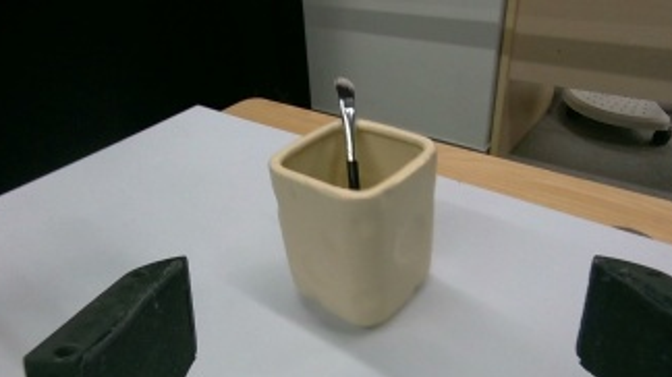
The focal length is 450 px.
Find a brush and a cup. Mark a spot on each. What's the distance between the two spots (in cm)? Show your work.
Brush: at (349, 125), depth ≈ 29.0 cm
Cup: at (355, 222), depth ≈ 23.5 cm
Difference in the image plane ≈ 6.6 cm
Depth difference = 29.0 - 23.5 = 5.5 cm
Distance = sqrt(difference in the image plane^2 + depth difference^2) = sqrt(6.6^2 + 5.5^2) = 8.6 cm
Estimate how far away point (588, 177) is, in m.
1.489
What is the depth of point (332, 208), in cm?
23.6
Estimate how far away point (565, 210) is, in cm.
41.4
